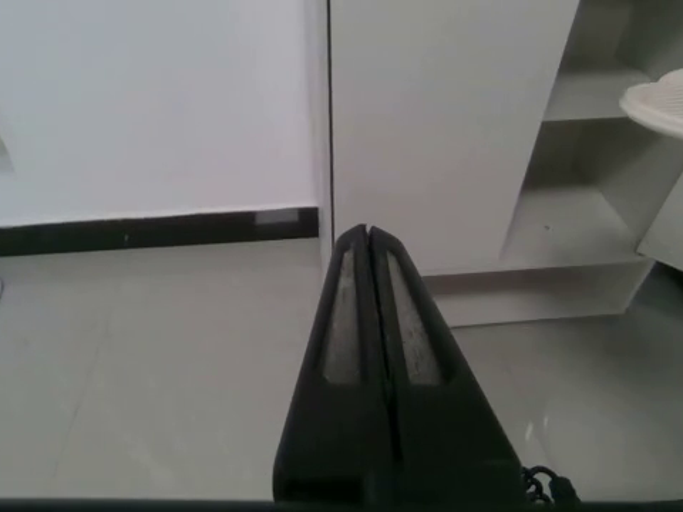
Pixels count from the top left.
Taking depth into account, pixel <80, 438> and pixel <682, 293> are 111.5 cm apart.
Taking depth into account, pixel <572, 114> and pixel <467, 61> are 23.2 cm apart.
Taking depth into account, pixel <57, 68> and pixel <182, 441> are 63.8 cm apart.
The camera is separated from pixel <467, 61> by 52.8 cm.
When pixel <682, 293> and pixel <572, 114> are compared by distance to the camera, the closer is pixel <572, 114>.
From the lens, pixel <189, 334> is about 83.0 cm away.
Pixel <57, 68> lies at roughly 75.3 cm from the camera.
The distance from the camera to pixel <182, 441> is 69.0 cm.
